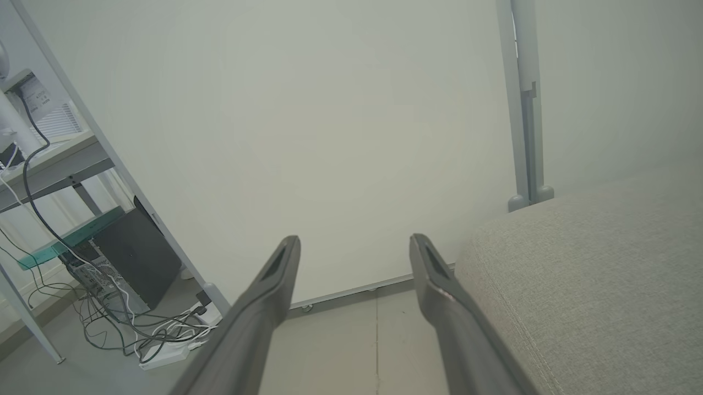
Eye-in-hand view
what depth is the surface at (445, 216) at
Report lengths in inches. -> Around 29.2 in
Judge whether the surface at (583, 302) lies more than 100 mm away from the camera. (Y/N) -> Y
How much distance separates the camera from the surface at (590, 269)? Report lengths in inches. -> Around 11.1 in
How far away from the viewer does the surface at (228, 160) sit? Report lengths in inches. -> Around 27.5 in
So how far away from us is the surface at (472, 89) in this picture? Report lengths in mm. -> Around 626 mm
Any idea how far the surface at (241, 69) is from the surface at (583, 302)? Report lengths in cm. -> Around 71.5 cm
